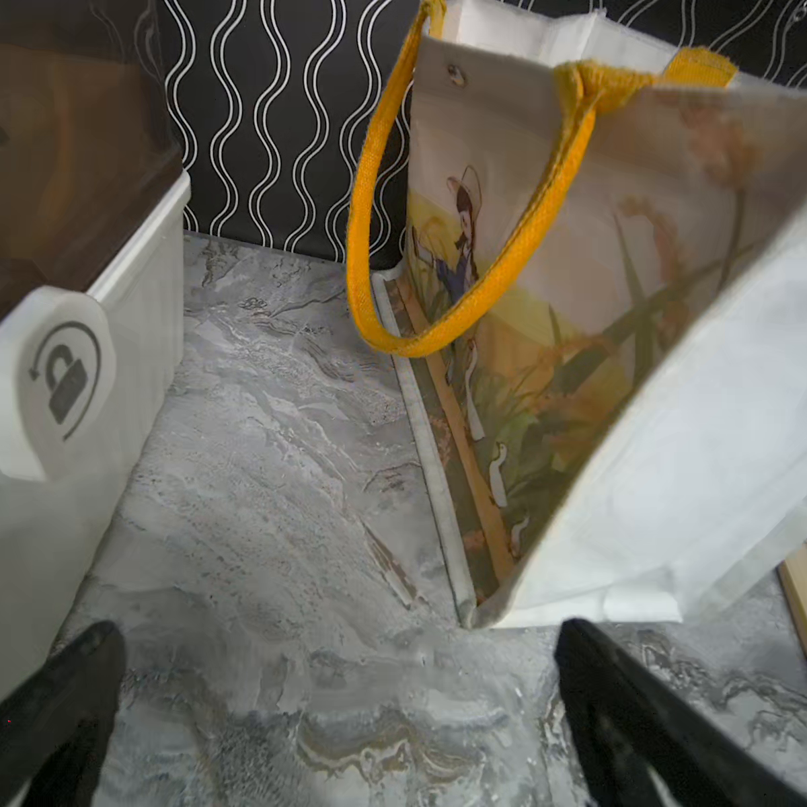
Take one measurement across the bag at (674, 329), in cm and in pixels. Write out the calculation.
Actual size ≈ 33.4 cm
Opposite edges: (674, 48), (674, 619)
Apparent size = 619 − 48 = 571 px
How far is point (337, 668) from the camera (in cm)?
22.2
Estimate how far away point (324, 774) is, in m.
0.19
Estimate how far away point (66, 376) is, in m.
0.14
